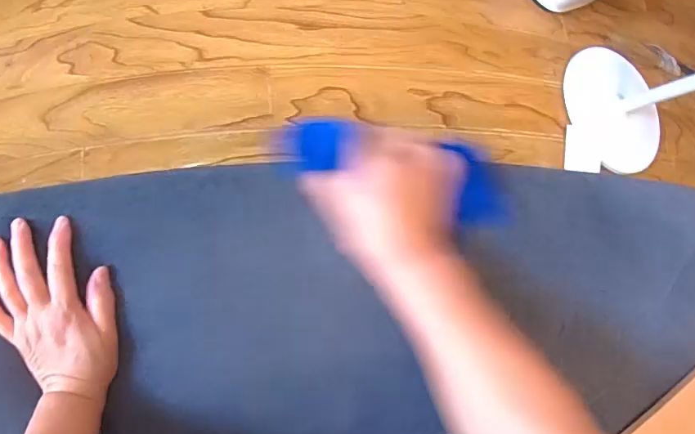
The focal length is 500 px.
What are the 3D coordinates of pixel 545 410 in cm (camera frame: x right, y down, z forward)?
(13.1, 11.9, 28.8)

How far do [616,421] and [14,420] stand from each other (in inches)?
23.76

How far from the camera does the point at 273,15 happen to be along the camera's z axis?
1090 millimetres

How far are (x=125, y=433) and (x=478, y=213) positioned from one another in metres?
0.37

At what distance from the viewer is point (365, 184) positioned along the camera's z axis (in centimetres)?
38.9

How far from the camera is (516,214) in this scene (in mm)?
451

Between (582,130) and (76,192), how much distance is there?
1.27 m

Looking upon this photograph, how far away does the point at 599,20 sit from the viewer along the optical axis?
137.6 cm

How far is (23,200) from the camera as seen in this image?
1.152 ft

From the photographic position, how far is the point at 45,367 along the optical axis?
1.116 feet

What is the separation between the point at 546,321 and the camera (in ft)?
1.46

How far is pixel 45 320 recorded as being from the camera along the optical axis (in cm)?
33.2

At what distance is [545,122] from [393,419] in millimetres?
1074

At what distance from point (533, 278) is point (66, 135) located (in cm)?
95.6

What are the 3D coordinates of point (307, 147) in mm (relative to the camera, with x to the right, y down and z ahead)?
(-30, -55, 393)

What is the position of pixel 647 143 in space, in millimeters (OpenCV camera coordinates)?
(910, -268, 1328)

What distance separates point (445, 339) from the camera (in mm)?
332

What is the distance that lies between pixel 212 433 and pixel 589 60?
1.42 meters
